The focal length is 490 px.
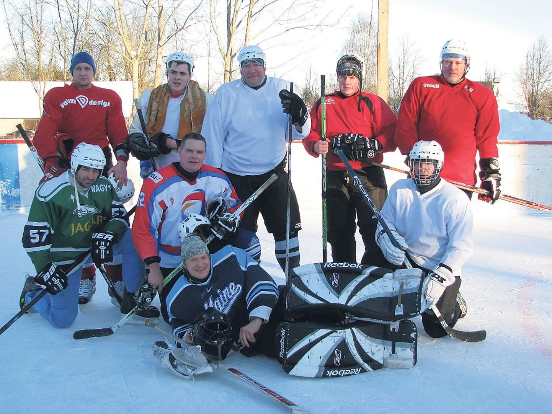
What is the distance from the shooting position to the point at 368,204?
2.78 m

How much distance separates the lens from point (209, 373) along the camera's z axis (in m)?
2.08

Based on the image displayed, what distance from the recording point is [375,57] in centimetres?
1809

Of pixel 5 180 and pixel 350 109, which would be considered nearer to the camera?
pixel 350 109

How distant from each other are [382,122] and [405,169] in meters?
3.73

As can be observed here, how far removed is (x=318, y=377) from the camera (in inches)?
79.0

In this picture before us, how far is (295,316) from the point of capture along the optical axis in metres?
2.20

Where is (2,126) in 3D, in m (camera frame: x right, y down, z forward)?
(-9.89, -2.93, 17.55)

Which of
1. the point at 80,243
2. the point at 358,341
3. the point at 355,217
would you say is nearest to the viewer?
the point at 358,341

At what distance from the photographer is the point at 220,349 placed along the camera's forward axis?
212cm

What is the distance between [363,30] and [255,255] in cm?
1956

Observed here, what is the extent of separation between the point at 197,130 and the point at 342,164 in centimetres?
98

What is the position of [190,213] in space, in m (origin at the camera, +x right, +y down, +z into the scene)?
(-0.45, 0.03, 2.53)

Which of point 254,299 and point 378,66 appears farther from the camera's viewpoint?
point 378,66

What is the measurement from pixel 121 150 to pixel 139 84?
41.2ft

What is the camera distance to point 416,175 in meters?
2.51

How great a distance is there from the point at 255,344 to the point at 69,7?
9.15 meters

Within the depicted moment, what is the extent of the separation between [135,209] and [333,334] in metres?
1.44

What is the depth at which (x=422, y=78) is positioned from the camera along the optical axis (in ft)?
9.91

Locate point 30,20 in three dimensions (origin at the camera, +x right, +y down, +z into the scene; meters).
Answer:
(-6.17, -4.68, 12.19)

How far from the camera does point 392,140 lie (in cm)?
315

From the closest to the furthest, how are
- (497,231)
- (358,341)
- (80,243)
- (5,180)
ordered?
(358,341)
(80,243)
(497,231)
(5,180)

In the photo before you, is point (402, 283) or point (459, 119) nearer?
point (402, 283)
